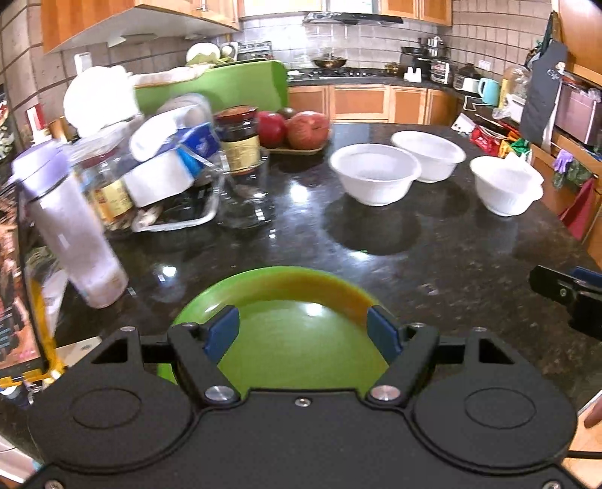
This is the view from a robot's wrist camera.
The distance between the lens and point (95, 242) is 24 cm.
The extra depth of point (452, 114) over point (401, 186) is 212 cm.
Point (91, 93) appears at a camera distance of 29 cm.
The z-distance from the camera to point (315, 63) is 241 cm.
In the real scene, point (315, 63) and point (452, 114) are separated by 155 cm, point to point.
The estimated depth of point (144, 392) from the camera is 5 cm.
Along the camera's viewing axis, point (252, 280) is 25 cm out.
